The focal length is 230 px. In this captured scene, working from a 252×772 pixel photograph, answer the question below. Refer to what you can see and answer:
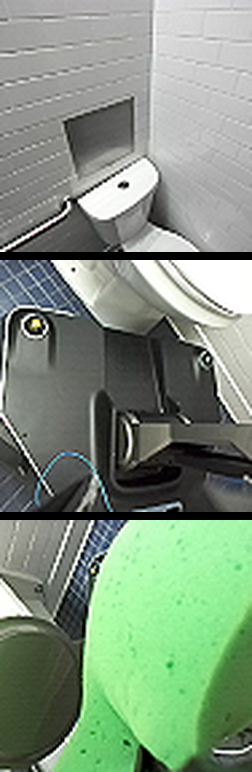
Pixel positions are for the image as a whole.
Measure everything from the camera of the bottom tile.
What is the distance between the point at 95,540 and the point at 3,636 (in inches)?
42.58

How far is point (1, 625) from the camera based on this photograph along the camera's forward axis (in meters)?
0.178

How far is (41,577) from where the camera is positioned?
1.315 meters

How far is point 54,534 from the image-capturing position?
119.7 centimetres

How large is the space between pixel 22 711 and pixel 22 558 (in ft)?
3.878

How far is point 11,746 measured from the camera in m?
0.177

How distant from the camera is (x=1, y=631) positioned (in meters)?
0.175

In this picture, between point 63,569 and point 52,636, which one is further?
point 63,569

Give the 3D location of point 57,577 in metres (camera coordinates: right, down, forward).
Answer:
(-0.396, -0.396, 1.352)

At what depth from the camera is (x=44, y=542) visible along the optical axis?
118.6 centimetres

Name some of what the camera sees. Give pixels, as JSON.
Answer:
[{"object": "sponge", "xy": [199, 634]}]

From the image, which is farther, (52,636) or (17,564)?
(17,564)

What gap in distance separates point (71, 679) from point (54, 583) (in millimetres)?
1268

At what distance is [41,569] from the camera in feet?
4.213

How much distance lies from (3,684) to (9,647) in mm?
28

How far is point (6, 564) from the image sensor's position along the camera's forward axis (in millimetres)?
1129

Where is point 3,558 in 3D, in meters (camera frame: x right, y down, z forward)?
(-0.578, -0.414, 1.100)
